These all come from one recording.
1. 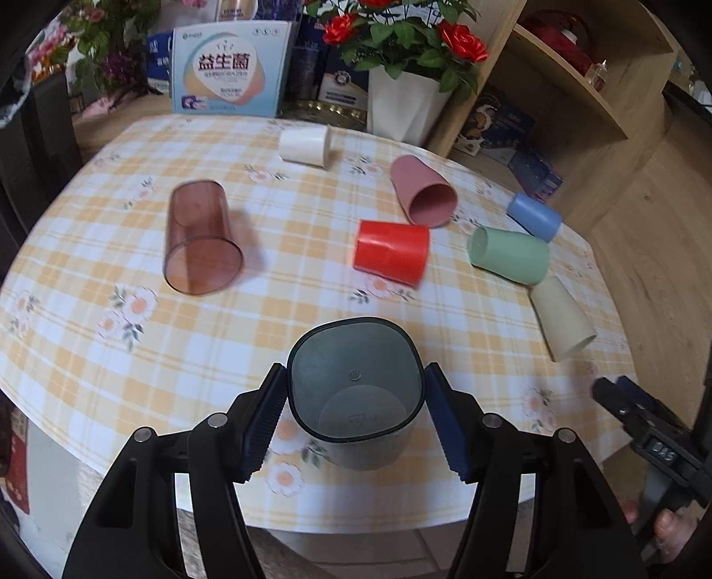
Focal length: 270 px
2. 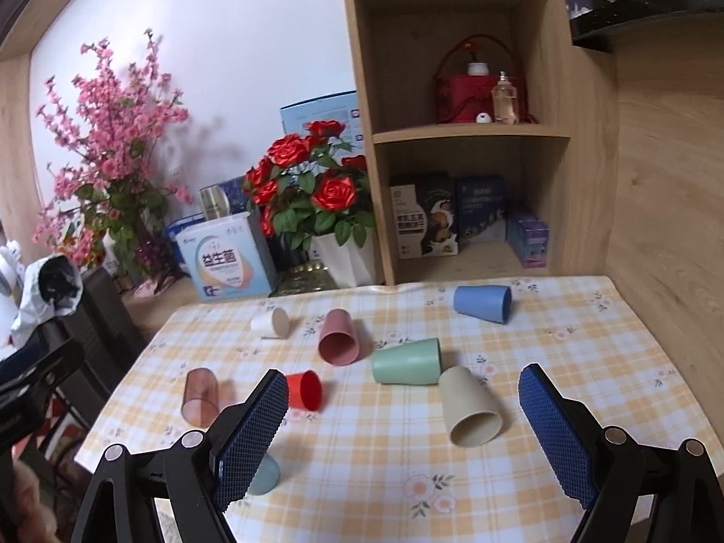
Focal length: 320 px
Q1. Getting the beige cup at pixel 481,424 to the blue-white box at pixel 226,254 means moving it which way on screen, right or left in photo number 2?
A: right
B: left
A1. B

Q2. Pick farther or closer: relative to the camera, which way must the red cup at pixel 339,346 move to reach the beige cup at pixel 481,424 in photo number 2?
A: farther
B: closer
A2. B

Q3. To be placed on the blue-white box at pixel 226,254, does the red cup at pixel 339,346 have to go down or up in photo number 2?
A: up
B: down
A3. A

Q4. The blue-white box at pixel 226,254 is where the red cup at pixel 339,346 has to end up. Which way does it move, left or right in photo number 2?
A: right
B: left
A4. B

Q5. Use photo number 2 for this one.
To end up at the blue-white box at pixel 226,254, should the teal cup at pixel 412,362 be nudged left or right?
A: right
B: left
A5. B

